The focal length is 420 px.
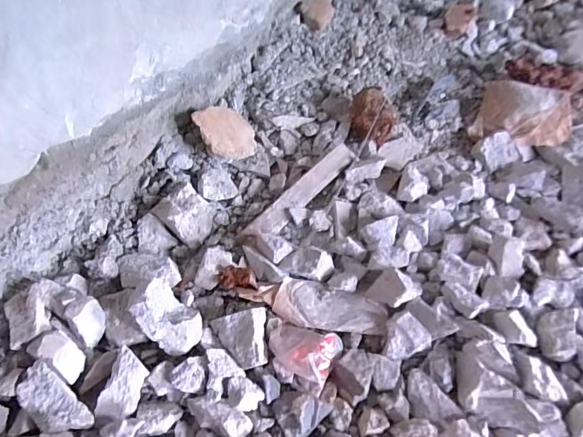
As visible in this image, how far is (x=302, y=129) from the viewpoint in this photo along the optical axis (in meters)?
0.833

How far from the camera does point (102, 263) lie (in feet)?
1.909

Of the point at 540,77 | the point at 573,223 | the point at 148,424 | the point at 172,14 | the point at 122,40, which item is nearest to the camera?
the point at 148,424

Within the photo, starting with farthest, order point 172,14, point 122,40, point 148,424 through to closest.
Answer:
point 172,14 → point 122,40 → point 148,424

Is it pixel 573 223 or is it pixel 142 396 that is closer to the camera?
pixel 142 396

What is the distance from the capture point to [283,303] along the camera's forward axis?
1.939 ft

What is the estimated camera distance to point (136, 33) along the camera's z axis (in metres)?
0.583

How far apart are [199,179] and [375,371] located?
0.407 meters

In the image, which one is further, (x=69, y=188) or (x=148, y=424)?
(x=69, y=188)

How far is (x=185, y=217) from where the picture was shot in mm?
648

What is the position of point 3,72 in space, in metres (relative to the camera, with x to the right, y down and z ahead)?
(-0.317, -0.160, 0.448)

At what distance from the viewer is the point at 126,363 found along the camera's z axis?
0.508m

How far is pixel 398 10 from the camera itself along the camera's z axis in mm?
1095

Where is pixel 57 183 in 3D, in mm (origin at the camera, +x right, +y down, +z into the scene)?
(-343, -51, 599)

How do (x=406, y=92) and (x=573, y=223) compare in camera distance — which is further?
(x=406, y=92)

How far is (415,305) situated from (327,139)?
367mm

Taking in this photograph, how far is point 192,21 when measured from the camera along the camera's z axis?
68.0 cm

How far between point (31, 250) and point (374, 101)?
62.9 cm

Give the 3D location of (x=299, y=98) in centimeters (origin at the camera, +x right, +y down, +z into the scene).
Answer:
(1.6, -24.8, 86.4)

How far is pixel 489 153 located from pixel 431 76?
25.8 cm

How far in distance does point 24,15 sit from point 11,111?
108 mm

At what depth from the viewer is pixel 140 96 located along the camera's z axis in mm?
655

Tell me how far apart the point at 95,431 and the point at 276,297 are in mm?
275
